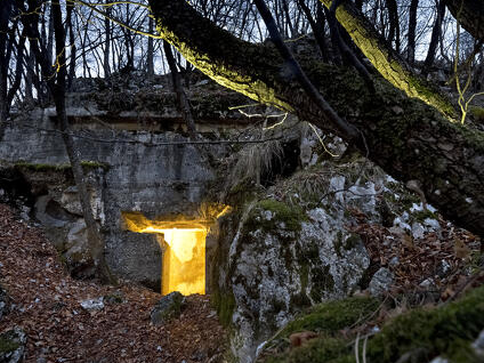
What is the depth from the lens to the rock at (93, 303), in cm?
443.2
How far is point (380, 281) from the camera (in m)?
2.906
